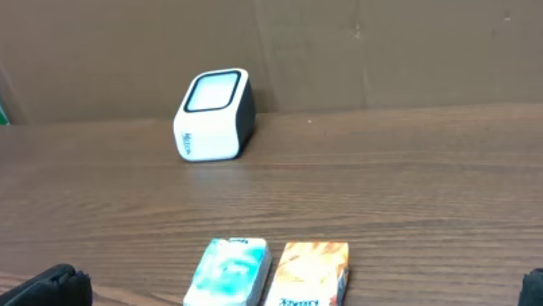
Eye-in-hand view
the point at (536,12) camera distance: 19 in.
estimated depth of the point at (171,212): 20 in.
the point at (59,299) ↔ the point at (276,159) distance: 19 in.
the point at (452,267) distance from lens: 13 in.
